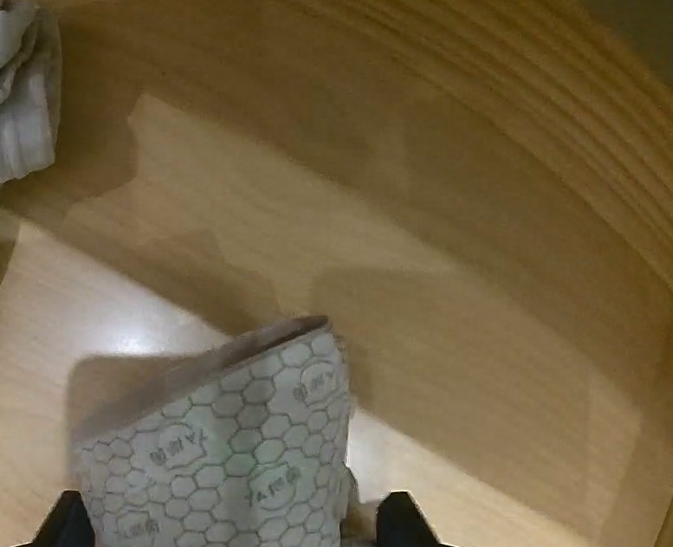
The camera is separated from the surface at (x=149, y=368) by 133 millimeters.
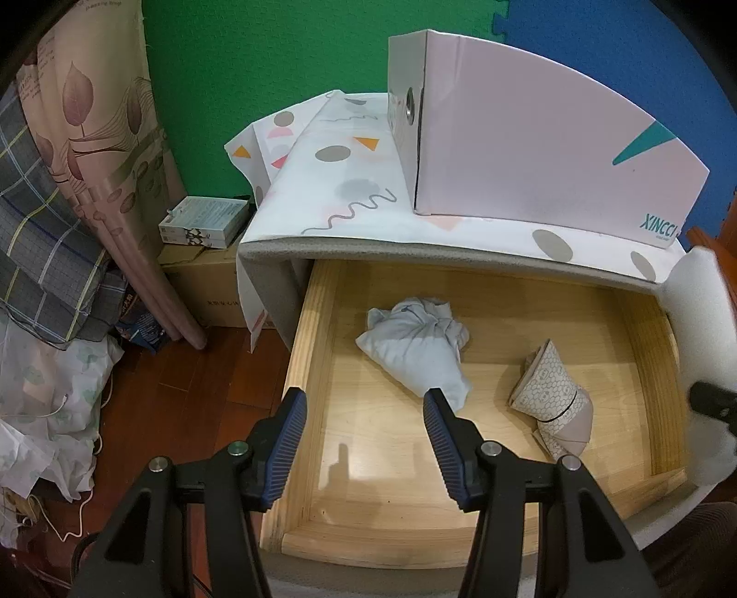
The camera is separated from the surface at (x=475, y=227) by 163 millimeters.
